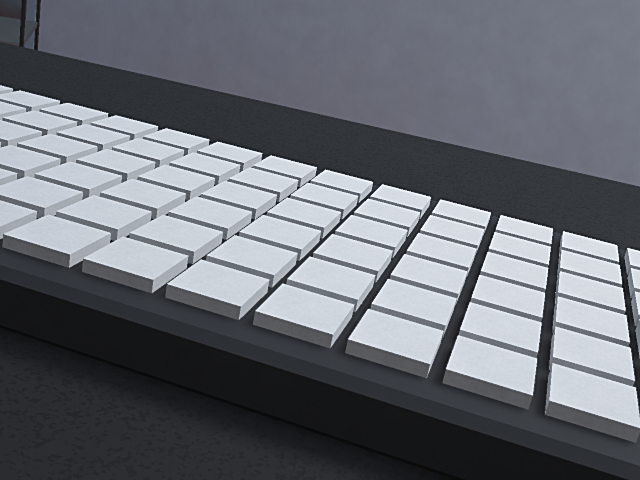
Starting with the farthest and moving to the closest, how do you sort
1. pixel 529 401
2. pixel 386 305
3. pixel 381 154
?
1. pixel 381 154
2. pixel 386 305
3. pixel 529 401

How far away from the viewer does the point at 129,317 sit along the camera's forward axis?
6.23 inches

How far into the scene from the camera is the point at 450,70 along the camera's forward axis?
7.823 feet

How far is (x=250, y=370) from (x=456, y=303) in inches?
2.29

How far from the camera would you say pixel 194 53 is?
2.873 m

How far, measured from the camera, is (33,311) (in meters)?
0.164

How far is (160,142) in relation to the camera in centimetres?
26.3

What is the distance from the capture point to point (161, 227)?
0.632 feet

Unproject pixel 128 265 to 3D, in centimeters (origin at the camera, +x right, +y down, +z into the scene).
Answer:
(-3.9, 0.5, 16.9)

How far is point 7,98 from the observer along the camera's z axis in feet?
0.910

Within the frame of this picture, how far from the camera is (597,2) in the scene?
2133 mm

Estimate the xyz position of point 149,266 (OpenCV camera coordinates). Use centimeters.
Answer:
(-3.5, 0.5, 17.1)

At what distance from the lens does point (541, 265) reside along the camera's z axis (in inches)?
8.61

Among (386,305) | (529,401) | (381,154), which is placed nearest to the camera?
(529,401)

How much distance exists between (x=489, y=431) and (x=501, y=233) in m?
0.104

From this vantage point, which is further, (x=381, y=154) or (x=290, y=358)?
(x=381, y=154)

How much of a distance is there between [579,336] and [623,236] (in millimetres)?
156

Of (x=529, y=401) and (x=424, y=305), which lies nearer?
(x=529, y=401)

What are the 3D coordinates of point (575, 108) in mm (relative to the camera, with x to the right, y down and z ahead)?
(685, -352, 2217)

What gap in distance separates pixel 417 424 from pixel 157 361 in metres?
0.051

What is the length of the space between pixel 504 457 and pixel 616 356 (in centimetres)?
4.3

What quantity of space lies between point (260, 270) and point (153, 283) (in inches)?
0.97

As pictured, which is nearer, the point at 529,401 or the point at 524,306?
the point at 529,401
